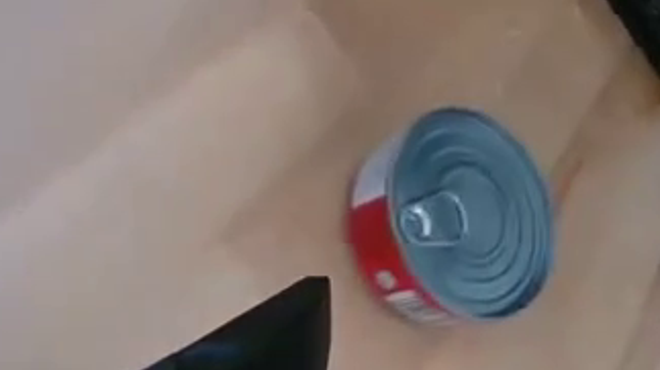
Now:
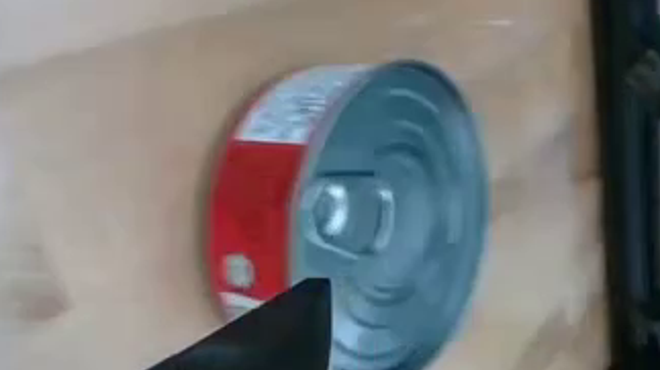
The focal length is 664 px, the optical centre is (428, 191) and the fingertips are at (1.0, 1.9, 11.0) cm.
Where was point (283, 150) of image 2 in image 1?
[376, 203]
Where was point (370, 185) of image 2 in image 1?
[441, 197]
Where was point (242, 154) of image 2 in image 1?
[357, 214]
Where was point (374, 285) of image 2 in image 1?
[474, 255]
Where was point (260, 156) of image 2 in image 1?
[366, 211]
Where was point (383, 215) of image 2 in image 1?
[460, 211]
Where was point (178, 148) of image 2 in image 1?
[326, 226]
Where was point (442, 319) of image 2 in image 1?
[539, 260]
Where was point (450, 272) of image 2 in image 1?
[530, 228]
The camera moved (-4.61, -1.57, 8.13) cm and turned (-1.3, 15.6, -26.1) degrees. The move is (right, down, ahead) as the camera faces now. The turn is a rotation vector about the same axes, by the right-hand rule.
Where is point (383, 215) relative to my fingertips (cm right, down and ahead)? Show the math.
In image 1: (460, 211)
Lens distortion: small
With the camera's turn undone = (460, 211) rotated by (1.3, -15.6, 26.1) degrees = (274, 168)
Parallax in x = 274 − 383 = -109 px
Pixels from centre = 274 − 428 = -154 px
Depth = (focal length × move right − pixels from centre × move ahead) / parallax = (664 × (-4.61) − (-154) × 8.13) / (-109) = (-3061.04 − (-1252.02)) / (-109) = -1809.02 / (-109) = 16.6 cm
Right of the camera = (x − centre x) × depth / focal length = (383 − 428) × 16.6 / 664 = -1.1 cm
Down from the camera = (y − centre y) × depth / focal length = (215 − 191) × 16.6 / 664 = 0.6 cm
From the fingertips = (right, down, depth) − fingertips = (-1.1, 0.6, 16.6) − (1.0, 1.9, 11.0) = (-2.1, -1.3, 5.6) cm
Between the fingers? no
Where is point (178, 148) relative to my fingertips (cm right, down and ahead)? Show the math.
In image 1: (326, 226)
Lens distortion: small
With the camera's turn undone = (326, 226) rotated by (1.3, -15.6, 26.1) degrees = (132, 118)
Parallax in x = 132 − 178 = -46 px
Pixels from centre = 132 − 428 = -296 px
Depth = (focal length × move right − pixels from centre × move ahead) / parallax = (664 × (-4.61) − (-296) × 8.13) / (-46) = (-3061.04 − (-2406.48)) / (-46) = -654.56 / (-46) = 14.2 cm
Right of the camera = (x − centre x) × depth / focal length = (178 − 428) × 14.2 / 664 = -5.3 cm
Down from the camera = (y − centre y) × depth / focal length = (148 − 191) × 14.2 / 664 = -0.9 cm
From the fingertips = (right, down, depth) − fingertips = (-5.3, -0.9, 14.2) − (1.0, 1.9, 11.0) = (-6.3, -2.8, 3.2) cm
Between the fingers? no
